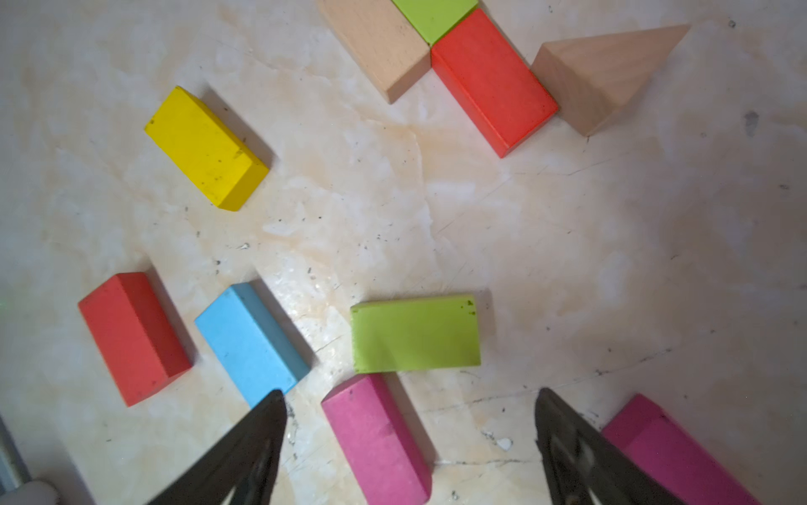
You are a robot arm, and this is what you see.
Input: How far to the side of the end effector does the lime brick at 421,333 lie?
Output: 7mm right
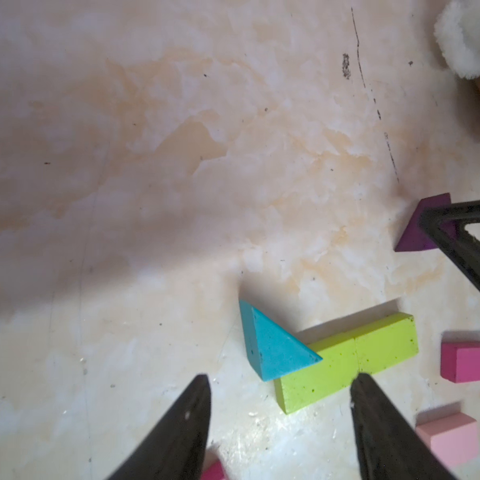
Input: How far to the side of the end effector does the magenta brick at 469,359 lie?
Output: 169mm right
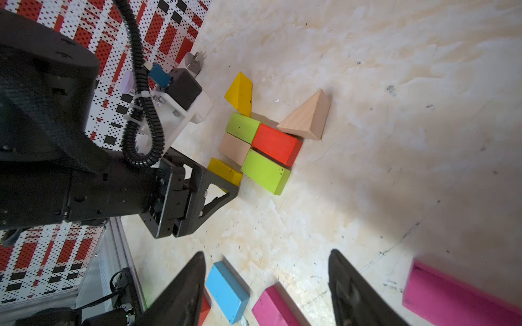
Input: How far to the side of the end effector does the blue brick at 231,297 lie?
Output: 36mm left
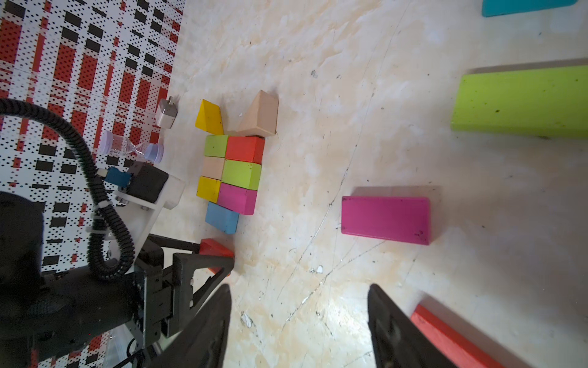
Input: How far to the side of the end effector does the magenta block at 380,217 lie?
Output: 60mm right
